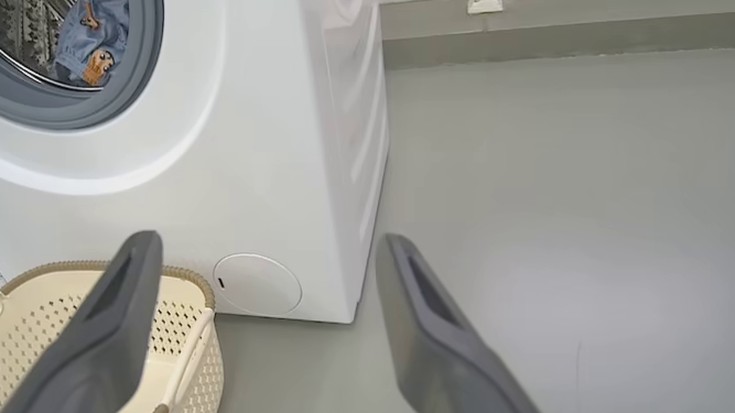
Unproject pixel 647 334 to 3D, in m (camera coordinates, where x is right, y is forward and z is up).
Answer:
(0.286, 0.647, -0.131)

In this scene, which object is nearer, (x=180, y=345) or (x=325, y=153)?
(x=325, y=153)

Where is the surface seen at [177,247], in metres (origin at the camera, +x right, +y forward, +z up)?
(-0.216, 0.604, -0.048)

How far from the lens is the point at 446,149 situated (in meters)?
0.99

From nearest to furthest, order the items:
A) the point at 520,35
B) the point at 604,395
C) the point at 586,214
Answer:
the point at 604,395, the point at 586,214, the point at 520,35

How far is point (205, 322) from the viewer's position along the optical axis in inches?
19.78

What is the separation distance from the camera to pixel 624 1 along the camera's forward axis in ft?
4.10

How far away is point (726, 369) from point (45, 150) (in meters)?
0.73

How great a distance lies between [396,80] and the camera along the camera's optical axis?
4.018 ft

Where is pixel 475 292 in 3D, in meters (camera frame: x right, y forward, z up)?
(0.127, 0.713, -0.102)

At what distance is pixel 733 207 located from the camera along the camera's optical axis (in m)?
0.80

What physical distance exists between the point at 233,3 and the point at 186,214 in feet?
0.81

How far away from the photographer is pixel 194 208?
563 mm

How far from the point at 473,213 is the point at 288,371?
36.3 centimetres

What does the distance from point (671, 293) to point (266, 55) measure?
0.53 metres

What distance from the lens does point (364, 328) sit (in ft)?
2.21

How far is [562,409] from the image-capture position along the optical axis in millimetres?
583

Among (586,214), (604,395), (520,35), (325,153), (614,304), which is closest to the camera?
(325,153)

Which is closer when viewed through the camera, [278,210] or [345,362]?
[278,210]

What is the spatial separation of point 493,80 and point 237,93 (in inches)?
31.97

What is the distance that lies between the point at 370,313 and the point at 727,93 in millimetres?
770

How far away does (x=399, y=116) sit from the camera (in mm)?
1099

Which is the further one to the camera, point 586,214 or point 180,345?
point 586,214
